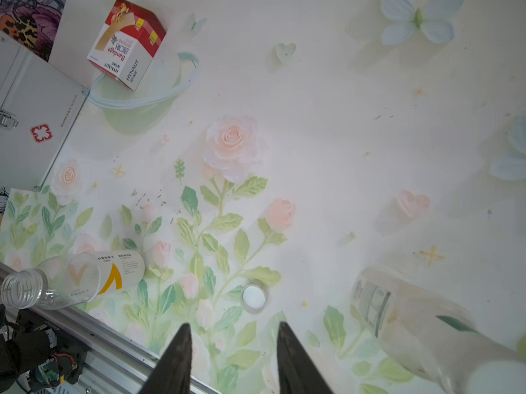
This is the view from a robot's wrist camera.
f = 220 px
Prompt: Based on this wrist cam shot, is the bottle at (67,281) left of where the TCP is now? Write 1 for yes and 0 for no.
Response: 1

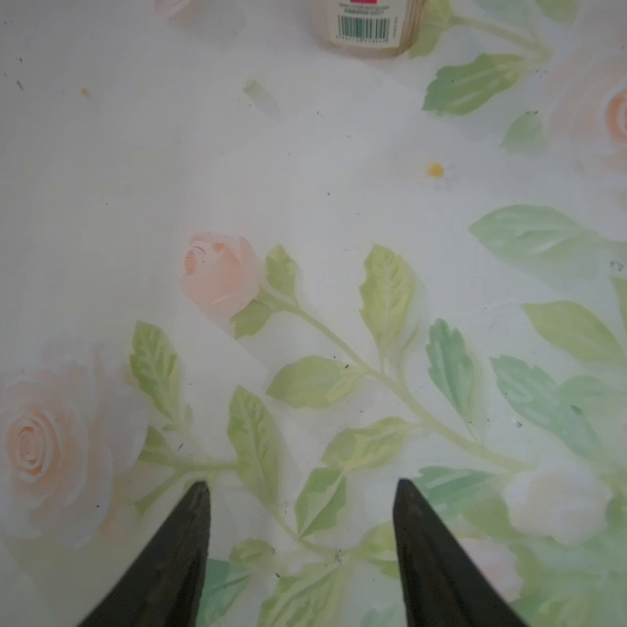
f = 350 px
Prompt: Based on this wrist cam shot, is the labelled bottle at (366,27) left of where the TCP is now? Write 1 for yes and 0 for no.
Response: 0

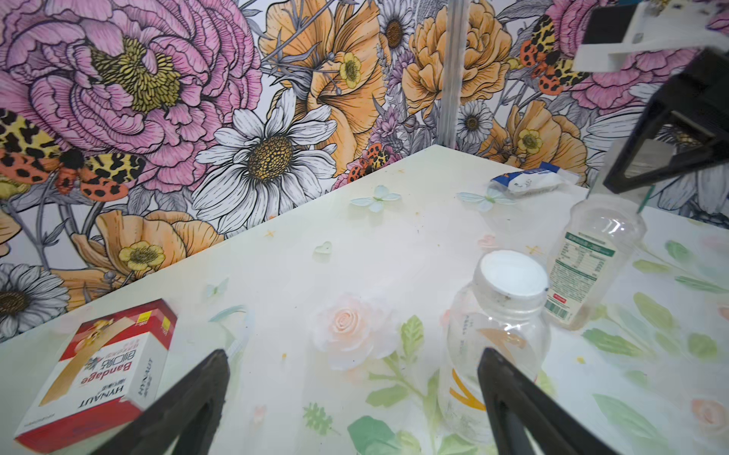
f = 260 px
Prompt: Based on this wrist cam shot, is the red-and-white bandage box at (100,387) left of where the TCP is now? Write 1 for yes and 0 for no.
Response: 1

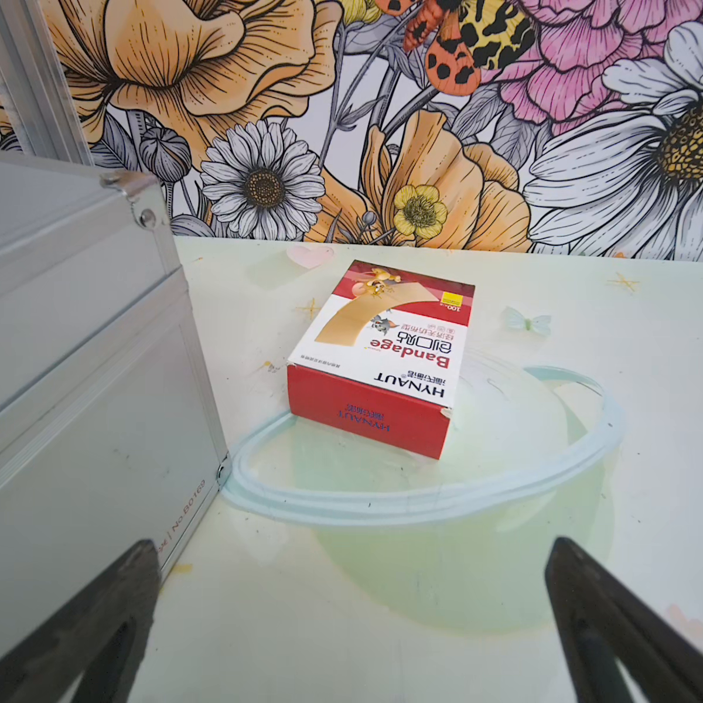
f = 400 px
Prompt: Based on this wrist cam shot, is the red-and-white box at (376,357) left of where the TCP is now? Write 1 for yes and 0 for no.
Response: 0

